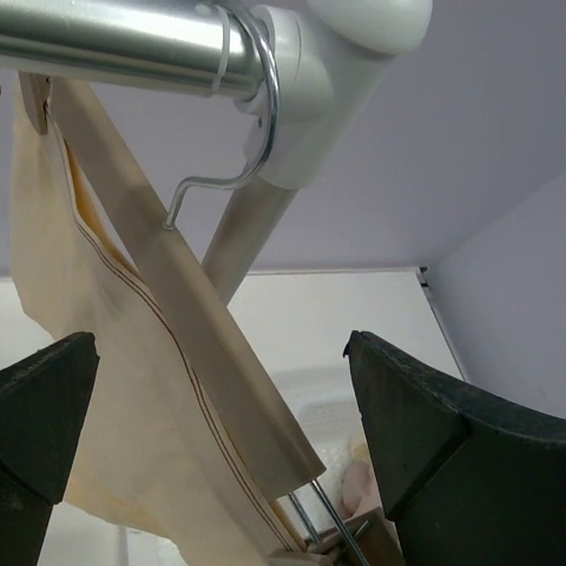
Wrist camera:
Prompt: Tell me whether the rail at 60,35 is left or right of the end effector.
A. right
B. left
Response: B. left

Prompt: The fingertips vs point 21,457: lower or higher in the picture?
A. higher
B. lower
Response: A. higher

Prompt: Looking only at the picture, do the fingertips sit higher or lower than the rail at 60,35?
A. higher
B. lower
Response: B. lower

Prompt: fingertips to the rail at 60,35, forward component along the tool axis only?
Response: 0.4 inches

